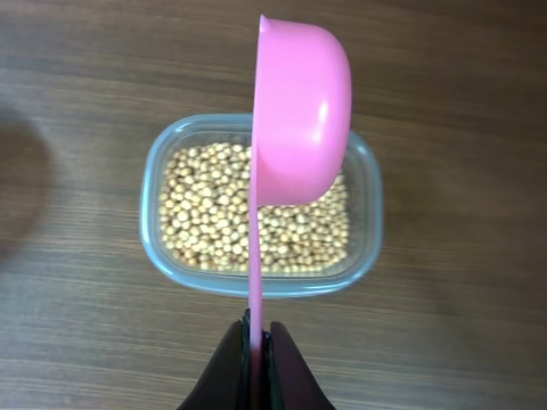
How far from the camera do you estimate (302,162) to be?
0.111 metres

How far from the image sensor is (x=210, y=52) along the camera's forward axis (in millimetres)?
335

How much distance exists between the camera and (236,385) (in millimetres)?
62

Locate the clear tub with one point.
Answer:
(150, 199)

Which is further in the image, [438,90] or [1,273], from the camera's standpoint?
[438,90]

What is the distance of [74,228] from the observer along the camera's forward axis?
293 millimetres

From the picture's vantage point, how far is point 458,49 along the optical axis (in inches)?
14.75

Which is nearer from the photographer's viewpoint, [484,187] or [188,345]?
[188,345]

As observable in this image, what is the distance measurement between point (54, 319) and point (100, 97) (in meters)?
0.188

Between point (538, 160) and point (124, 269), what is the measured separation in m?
0.397

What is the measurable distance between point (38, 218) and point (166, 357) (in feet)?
0.502

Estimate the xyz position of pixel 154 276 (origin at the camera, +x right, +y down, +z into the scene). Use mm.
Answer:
(-97, 58, 297)

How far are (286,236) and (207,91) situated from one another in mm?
153

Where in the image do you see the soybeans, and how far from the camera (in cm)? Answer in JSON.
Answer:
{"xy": [205, 216], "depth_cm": 24.9}

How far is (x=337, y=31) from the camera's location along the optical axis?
358 millimetres

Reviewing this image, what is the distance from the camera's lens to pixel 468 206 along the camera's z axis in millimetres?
348

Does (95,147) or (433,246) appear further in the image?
(433,246)

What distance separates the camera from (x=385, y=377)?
1.021 ft

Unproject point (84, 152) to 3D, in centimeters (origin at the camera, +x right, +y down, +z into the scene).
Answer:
(-15.9, -4.5, 30.4)

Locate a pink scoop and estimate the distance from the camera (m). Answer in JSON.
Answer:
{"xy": [299, 114], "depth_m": 0.105}
